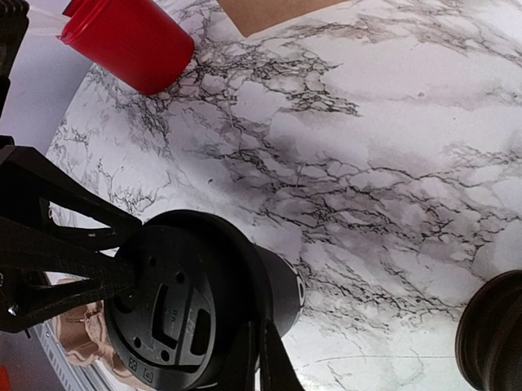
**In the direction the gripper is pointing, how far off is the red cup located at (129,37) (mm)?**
The approach-axis offset between the TCP and the red cup located at (129,37) is 240 millimeters.

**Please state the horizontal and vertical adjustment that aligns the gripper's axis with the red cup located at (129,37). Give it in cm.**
The in-plane displacement from the gripper axis to the red cup located at (129,37) amounts to 13.5 centimeters left and 12.9 centimeters up.

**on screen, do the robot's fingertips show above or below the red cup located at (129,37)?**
The robot's fingertips appear below the red cup located at (129,37) in the image.

